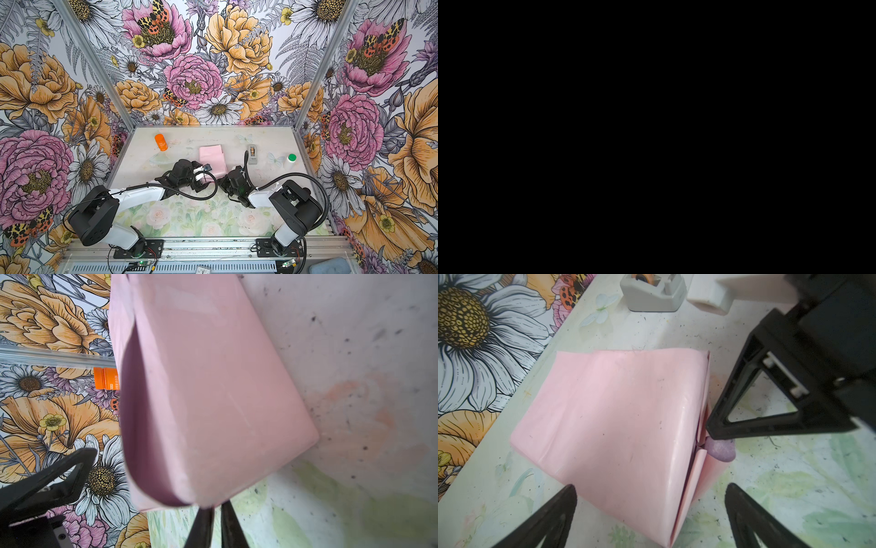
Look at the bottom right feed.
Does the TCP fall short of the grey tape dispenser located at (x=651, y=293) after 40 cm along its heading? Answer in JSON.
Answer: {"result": false}
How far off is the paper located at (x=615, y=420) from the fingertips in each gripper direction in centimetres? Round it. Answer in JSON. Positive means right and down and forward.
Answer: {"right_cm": -3, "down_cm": -1, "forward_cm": 6}
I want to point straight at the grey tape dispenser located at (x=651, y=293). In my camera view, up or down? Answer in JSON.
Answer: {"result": "up"}
